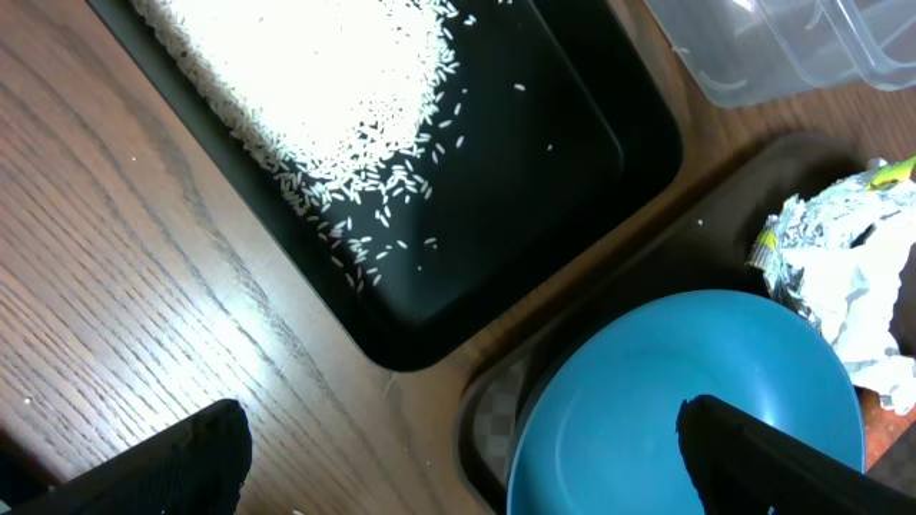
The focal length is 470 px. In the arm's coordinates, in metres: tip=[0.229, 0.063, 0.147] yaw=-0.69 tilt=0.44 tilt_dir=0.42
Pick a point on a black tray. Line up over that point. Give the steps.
Black tray: at (525, 202)
Going straight down, the gripper lands at: (400, 302)
Error right in the image ≈ 0.067 m
Error up in the image ≈ 0.054 m
Image right, in the arm's axes = (cos(yaw), sin(yaw)) = (cos(-0.69), sin(-0.69)) = (0.771, -0.637)
Image up, in the arm's axes = (-sin(yaw), cos(yaw)) = (0.637, 0.771)
Move = error right × image right + error up × image up = 0.067 × (0.771, -0.637) + 0.054 × (0.637, 0.771) = (0.086, -0.001) m
New position = tip + move = (0.229, 0.063) + (0.086, -0.001) = (0.315, 0.062) m
Distance to move = √(0.086² + (-0.001)²) = 0.086 m
Lined up to begin with (within 0.02 m)? 0.086 ≥ 0.02, so no
